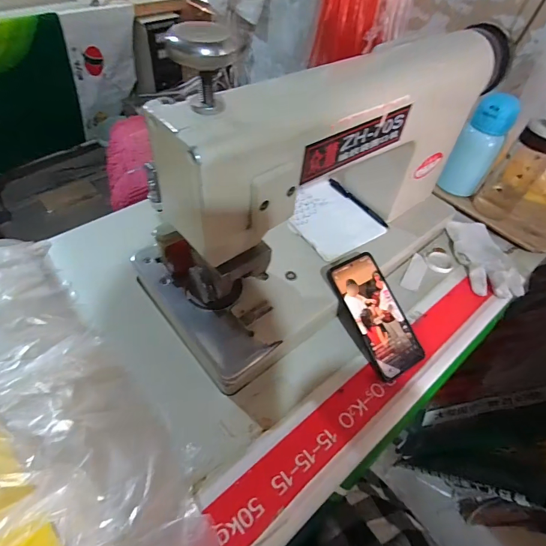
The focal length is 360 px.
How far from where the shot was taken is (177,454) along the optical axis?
1.290 feet

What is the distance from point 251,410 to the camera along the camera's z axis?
440 mm

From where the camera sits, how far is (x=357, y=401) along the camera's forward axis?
0.450m

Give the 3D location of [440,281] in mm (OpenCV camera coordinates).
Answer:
(279, 13, 595)

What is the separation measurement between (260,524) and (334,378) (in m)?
0.183

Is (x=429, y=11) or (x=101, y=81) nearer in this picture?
(x=429, y=11)

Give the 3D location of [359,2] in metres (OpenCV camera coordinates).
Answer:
(0.219, -0.689, 0.913)

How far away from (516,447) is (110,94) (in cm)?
189.4

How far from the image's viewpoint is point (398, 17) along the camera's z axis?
923mm

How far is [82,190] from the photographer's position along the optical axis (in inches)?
69.66

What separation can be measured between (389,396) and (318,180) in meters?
0.370

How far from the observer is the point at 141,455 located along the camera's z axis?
1.249 ft

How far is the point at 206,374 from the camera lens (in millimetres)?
458

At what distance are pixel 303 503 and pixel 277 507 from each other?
28 millimetres

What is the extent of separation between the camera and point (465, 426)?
1040 mm

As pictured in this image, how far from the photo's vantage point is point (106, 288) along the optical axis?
52.4 cm

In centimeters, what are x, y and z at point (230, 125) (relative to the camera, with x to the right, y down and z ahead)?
(-3.3, -11.5, 27.9)

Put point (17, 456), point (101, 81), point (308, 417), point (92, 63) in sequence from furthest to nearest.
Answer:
point (101, 81)
point (92, 63)
point (308, 417)
point (17, 456)

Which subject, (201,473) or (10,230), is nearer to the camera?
(201,473)

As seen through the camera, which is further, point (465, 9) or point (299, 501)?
point (465, 9)

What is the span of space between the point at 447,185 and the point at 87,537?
2.510 feet

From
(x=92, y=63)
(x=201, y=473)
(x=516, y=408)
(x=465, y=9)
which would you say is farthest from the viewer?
(x=92, y=63)

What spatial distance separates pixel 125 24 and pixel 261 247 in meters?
1.494
